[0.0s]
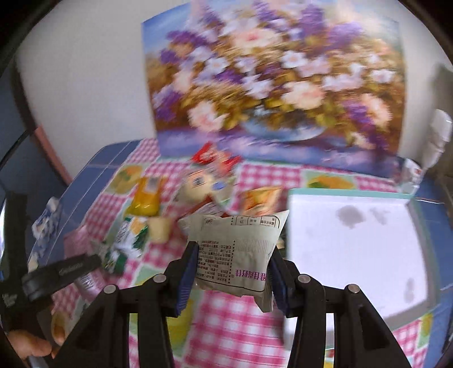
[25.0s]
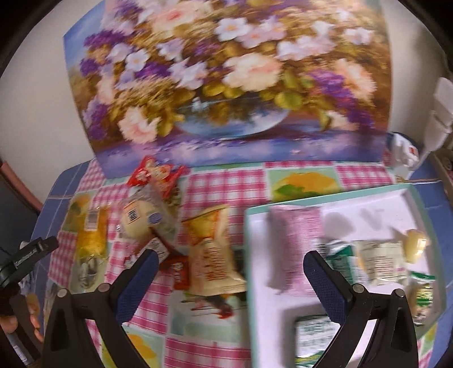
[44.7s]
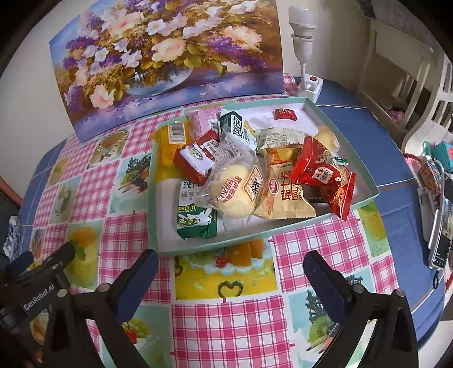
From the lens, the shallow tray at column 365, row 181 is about 19 centimeters away.
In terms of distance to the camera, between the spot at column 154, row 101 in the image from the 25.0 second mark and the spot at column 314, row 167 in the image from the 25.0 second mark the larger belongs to the spot at column 314, row 167 in the image from the 25.0 second mark.
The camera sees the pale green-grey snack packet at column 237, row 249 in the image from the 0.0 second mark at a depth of 10 centimeters.
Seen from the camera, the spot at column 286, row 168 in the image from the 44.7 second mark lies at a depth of 18 centimeters.
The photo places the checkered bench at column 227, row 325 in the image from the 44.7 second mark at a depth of 15 centimeters.
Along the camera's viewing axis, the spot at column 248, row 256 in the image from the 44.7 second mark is 18 centimeters out.
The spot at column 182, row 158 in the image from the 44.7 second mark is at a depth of 18 centimeters.
